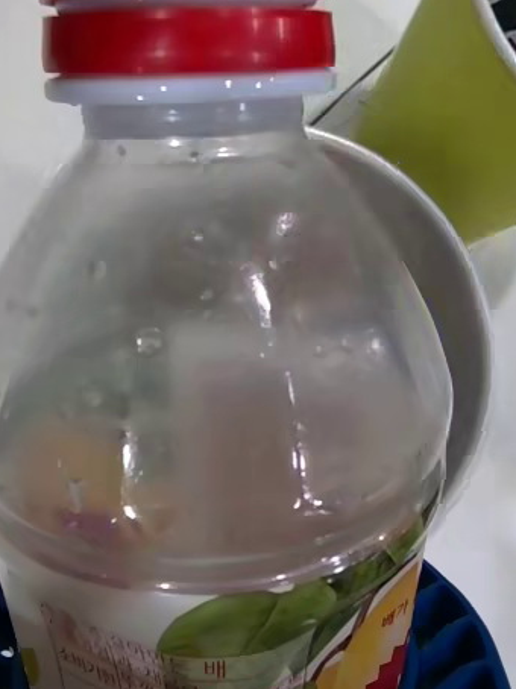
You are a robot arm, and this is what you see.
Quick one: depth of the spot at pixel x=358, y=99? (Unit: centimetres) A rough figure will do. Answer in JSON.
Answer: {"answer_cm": 51}
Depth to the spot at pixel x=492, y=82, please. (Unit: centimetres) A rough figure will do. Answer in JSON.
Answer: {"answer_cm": 29}
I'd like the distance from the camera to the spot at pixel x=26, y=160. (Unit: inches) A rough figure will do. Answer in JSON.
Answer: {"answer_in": 18}
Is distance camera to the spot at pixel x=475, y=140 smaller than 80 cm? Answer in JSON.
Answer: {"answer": true}
